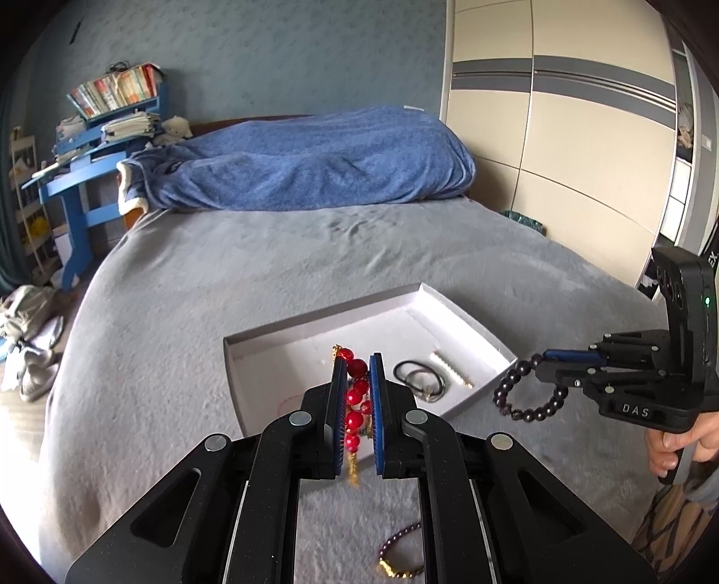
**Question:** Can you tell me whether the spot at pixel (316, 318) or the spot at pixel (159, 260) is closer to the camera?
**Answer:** spot at pixel (316, 318)

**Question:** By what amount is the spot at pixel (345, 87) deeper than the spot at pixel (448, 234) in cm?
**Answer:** 67.7

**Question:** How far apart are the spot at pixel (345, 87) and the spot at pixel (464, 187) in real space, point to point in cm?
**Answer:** 110.1

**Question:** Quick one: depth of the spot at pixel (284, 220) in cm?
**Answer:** 75.0

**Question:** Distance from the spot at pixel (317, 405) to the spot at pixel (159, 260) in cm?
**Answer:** 59.9

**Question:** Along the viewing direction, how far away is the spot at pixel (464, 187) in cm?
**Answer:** 100.0

